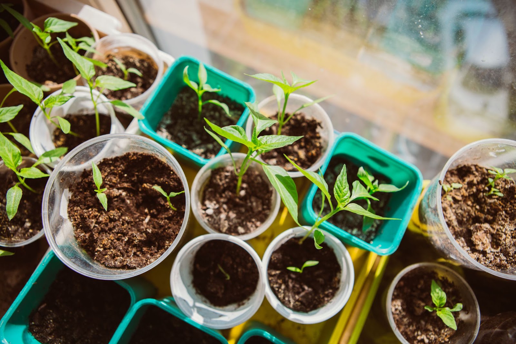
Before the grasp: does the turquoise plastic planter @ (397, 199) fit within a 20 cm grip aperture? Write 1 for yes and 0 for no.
1
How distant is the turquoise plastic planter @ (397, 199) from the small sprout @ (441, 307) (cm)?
9.0
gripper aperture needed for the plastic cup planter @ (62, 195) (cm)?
10.2
